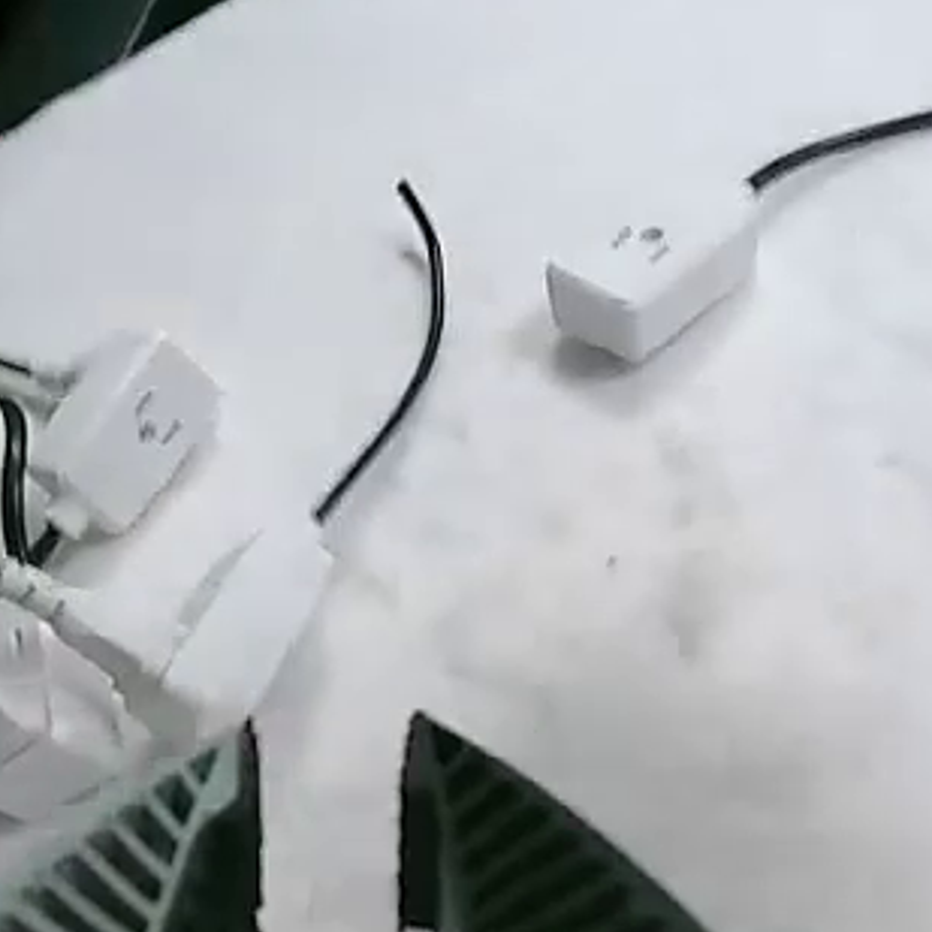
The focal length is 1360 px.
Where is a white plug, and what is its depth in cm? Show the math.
Location: (631, 288)
Edge pixels: (562, 328), (752, 224)
Apparent size = sqrt((752 - 562)^2 + (328 - 224)^2) = 217 px
True size ≈ 5.1 cm
Depth = focal length * true size / apparent size = 1360 * 5.1 / 217 = 32.0 cm
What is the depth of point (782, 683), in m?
0.266
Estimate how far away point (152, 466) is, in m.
0.342
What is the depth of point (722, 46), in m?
0.401
